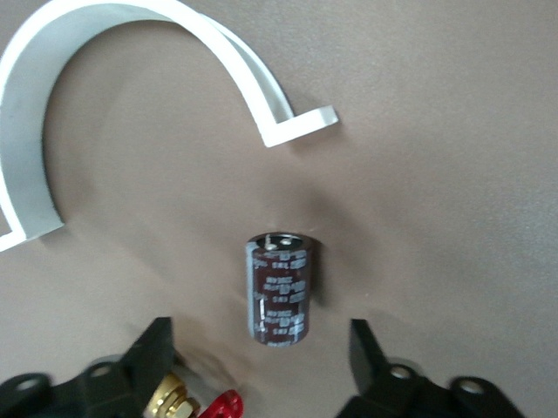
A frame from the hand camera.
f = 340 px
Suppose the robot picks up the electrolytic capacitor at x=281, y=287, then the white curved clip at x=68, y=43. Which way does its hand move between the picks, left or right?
Left.
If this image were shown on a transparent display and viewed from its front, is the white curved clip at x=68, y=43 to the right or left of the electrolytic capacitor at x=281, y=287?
Left.
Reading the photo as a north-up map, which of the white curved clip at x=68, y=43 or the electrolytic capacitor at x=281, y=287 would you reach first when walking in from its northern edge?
The white curved clip.
